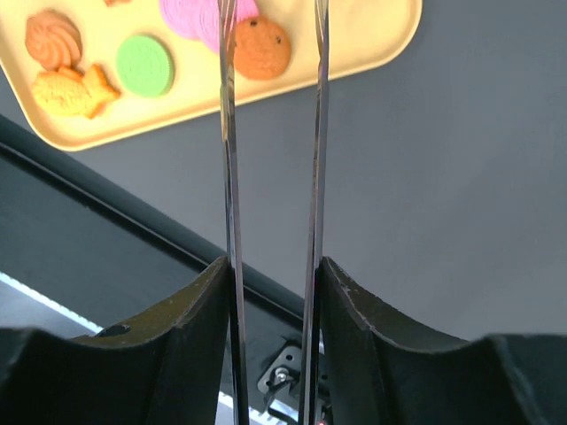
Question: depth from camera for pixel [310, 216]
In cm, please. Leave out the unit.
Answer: 28.7

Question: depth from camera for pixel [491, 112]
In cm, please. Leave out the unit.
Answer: 24.5

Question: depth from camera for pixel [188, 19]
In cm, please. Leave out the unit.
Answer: 24.1

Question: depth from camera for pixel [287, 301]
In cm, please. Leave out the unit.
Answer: 33.4

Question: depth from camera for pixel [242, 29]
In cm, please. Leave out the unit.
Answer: 23.2

